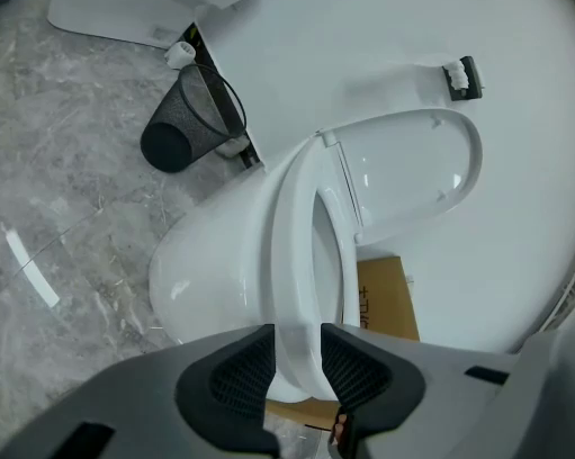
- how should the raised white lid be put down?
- lower it slowly, don't let it slam
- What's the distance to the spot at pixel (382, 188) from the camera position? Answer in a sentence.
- From the viewpoint of this photo, the spot at pixel (382, 188) is 0.505 m away.
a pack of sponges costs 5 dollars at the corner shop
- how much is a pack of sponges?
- 5 dollars
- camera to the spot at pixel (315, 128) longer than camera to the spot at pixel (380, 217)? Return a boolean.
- true
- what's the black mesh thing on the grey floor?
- a trash can
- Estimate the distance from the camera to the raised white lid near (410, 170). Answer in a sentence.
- In camera coordinates, the raised white lid near (410, 170) has a depth of 0.462 m.
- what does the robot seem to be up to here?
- reaching toward a toilet, maybe to close or clean it
